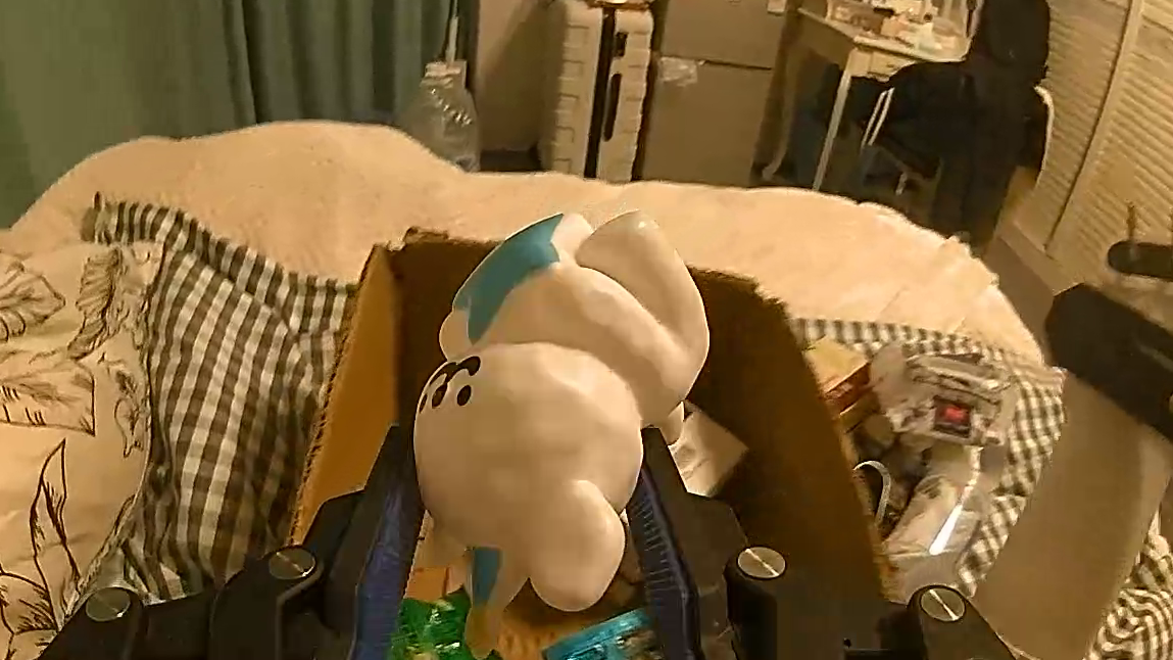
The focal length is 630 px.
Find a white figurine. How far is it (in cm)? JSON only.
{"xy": [557, 405], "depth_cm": 9.0}
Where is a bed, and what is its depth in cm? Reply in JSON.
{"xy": [221, 364], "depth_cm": 37.9}
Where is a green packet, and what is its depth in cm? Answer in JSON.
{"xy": [435, 650], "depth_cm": 26.6}
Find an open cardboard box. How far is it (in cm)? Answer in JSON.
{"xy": [762, 394], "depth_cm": 33.2}
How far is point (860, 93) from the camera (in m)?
1.724
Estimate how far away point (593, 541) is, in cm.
8.5
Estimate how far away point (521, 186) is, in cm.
65.6
